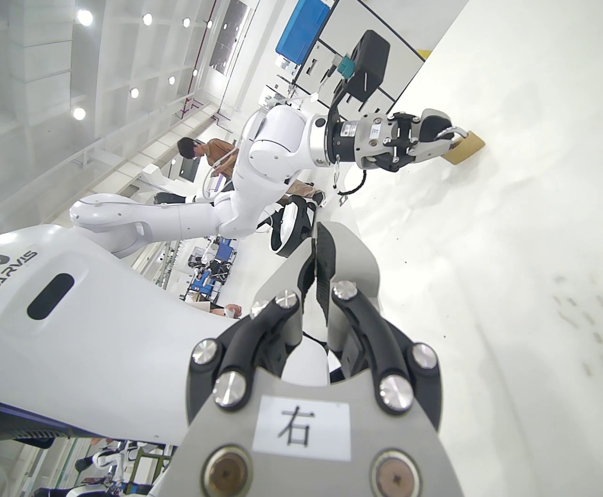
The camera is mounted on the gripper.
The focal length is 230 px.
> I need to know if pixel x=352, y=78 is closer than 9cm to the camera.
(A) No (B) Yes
(A)
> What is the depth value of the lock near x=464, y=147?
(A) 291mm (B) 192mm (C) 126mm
(A)
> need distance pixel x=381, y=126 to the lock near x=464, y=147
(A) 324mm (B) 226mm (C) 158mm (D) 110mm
(D)
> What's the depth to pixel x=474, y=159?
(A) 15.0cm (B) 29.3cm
(B)
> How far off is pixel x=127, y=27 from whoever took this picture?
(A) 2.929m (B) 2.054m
(A)
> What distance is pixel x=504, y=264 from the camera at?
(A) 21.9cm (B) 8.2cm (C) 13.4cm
(A)
